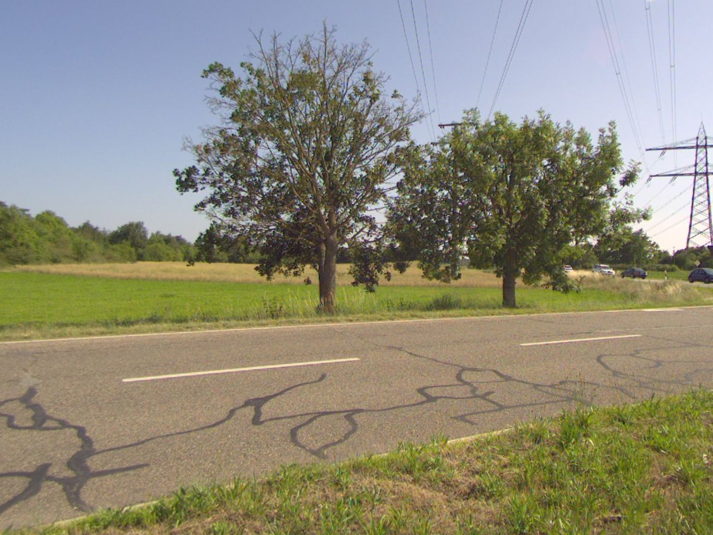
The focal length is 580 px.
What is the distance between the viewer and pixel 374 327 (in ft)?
33.9

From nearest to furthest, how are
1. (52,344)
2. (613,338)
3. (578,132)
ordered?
(52,344)
(613,338)
(578,132)

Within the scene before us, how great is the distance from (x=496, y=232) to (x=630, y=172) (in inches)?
180

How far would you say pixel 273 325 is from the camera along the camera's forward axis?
10361mm

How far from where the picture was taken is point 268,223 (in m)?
15.8

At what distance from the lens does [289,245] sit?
16.6 meters

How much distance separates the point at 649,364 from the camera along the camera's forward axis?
7517 mm

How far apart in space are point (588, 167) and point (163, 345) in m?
14.1

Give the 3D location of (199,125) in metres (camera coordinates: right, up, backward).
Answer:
(-3.44, 2.98, -12.67)

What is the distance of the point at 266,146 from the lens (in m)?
13.2

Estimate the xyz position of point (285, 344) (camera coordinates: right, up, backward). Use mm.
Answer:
(-1043, -1082, -8553)

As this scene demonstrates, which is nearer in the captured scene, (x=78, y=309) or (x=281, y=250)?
(x=281, y=250)

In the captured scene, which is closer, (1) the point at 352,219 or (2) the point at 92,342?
(2) the point at 92,342

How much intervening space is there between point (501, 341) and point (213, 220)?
8130mm

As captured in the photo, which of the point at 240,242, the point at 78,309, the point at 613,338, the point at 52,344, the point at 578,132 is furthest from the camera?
the point at 78,309

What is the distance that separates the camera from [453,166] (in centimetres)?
1729

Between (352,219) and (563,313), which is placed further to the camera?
(352,219)

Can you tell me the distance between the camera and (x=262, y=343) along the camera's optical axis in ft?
28.4

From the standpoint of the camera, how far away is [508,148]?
55.6 ft

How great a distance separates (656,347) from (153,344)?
297 inches

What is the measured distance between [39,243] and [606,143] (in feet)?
256

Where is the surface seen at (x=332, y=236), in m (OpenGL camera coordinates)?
(-0.68, 0.88, -17.10)

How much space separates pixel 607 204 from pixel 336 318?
1083cm
